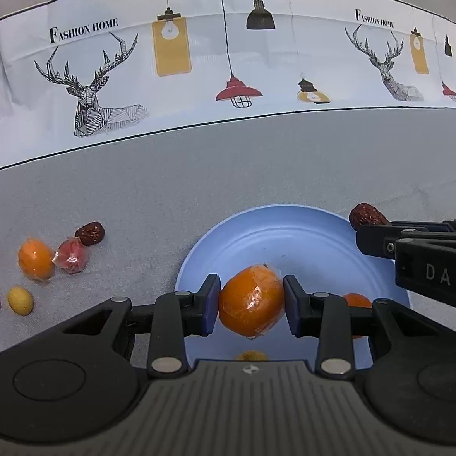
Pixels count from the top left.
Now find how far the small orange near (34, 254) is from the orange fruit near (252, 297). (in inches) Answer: 8.7 inches
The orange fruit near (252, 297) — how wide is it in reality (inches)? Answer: 1.4 inches
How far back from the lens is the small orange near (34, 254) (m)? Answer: 0.212 meters
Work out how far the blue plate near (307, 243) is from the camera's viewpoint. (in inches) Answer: 10.9 inches
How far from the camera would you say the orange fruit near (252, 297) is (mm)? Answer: 132 millimeters
